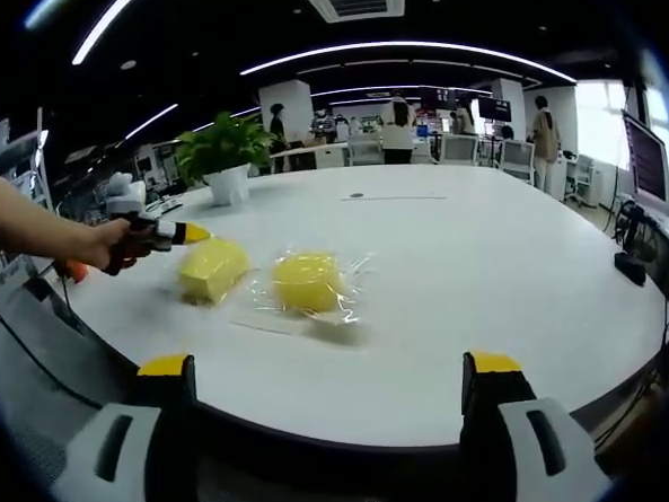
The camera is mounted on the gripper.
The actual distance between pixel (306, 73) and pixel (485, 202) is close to 5.769 m.
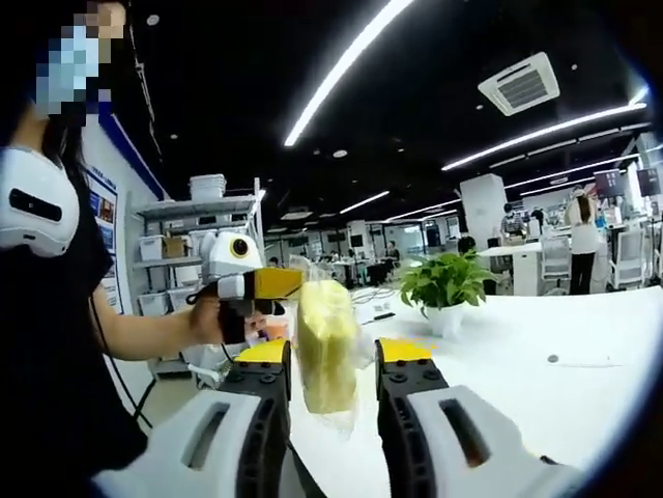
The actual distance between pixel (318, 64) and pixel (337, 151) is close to 1.863 m.
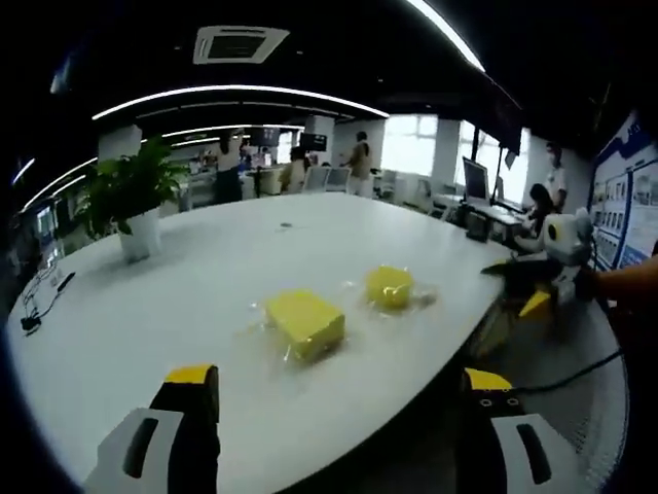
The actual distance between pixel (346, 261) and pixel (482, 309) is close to 0.300 m.
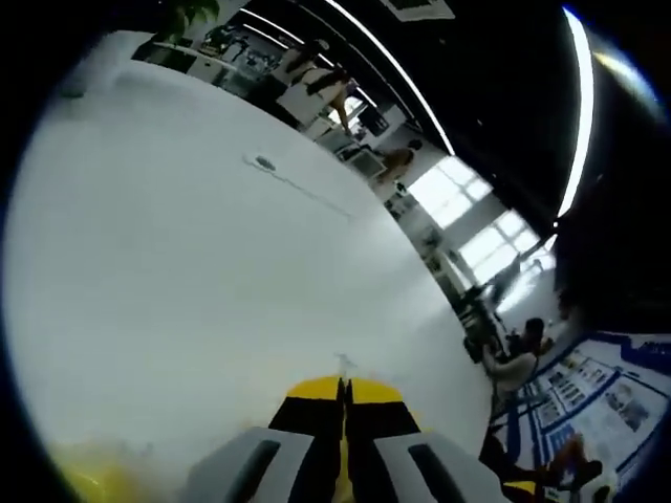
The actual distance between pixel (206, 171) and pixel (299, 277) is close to 0.177 m.
